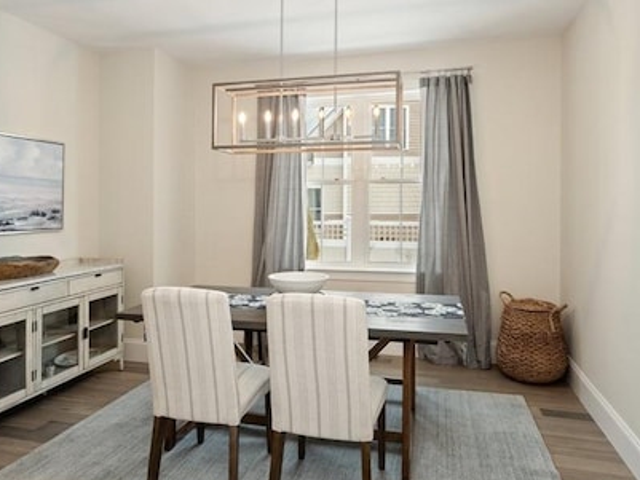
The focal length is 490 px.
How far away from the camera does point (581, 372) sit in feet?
11.1

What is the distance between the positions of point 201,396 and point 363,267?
8.17 ft

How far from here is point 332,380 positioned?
199 cm

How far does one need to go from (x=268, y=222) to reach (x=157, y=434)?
2.44 metres

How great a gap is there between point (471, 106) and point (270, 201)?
192 centimetres

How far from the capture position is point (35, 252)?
3620 millimetres

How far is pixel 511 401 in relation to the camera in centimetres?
336

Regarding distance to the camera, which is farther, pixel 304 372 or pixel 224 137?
pixel 224 137

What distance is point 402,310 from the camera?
267 centimetres

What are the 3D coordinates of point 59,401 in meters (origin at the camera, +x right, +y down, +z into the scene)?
(-1.78, 1.10, 3.30)

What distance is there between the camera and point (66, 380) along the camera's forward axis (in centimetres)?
337

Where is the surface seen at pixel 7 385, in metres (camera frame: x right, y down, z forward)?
(-1.92, 0.89, 2.95)

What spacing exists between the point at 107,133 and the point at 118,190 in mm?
517

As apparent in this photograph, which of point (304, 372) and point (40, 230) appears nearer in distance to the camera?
point (304, 372)

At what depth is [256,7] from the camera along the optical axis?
10.7ft

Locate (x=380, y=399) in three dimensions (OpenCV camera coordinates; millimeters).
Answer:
(270, 716, 2220)

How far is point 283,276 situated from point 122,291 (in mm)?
1668

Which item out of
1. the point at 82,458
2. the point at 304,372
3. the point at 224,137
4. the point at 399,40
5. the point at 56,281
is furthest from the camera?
the point at 224,137

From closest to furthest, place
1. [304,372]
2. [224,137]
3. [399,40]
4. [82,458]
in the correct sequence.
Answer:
[304,372] → [82,458] → [399,40] → [224,137]

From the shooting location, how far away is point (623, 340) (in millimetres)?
2634

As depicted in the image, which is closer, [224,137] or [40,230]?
[40,230]

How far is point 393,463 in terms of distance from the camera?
2539mm

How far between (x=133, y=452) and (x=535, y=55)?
4.05 m
